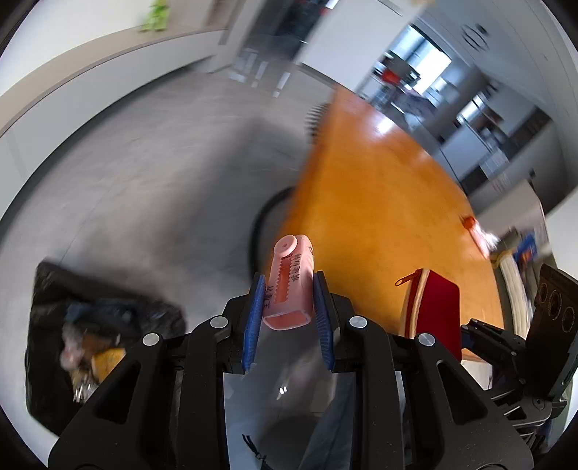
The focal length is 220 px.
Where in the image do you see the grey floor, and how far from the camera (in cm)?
(161, 161), 69.0 cm

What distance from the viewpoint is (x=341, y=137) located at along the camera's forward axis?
37.4cm

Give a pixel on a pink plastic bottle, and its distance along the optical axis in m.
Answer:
(291, 280), 0.105 m

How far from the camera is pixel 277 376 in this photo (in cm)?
52.9

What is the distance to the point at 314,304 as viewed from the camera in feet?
0.326

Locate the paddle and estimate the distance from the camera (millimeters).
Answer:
(438, 307), 114 millimeters

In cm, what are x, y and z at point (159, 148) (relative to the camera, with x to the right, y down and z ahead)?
(-49.2, -32.5, 71.1)

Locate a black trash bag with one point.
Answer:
[55, 326]

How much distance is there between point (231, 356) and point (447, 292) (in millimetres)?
135

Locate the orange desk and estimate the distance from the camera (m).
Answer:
(380,186), 0.343 m

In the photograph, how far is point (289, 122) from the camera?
3.979 ft

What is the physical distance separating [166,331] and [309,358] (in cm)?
44.6

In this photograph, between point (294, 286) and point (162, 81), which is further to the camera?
point (162, 81)

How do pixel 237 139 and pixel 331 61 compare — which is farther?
pixel 331 61

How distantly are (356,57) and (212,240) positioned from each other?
8.575 ft

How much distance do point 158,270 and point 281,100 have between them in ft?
4.349

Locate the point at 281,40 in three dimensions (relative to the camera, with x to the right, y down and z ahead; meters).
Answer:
(-0.138, -3.238, 2.735)

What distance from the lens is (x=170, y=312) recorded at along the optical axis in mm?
310

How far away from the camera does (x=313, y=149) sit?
1.016 feet

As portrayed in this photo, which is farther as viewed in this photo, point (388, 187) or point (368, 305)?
point (388, 187)

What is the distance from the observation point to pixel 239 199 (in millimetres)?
770

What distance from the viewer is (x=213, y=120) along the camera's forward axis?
36.38 inches
